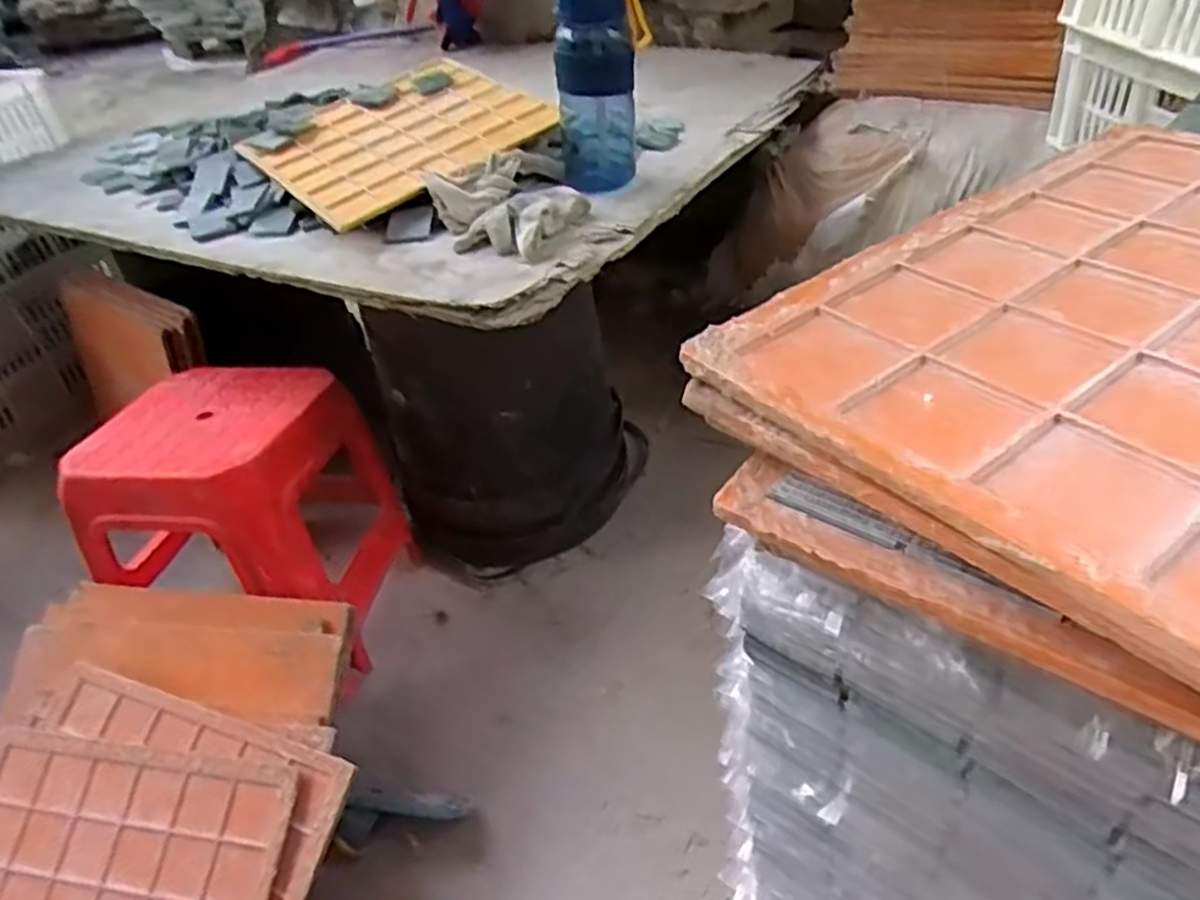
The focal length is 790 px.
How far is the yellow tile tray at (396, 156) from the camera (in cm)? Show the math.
Edges: (236, 148), (557, 109)
True size ≈ 37.6 cm
Size in the image = √((557 − 236)² + (148 − 109)²) = 323 px
Distance = focal length × true size ÷ size in the image = 790 × 37.6 ÷ 323 = 92.0 cm
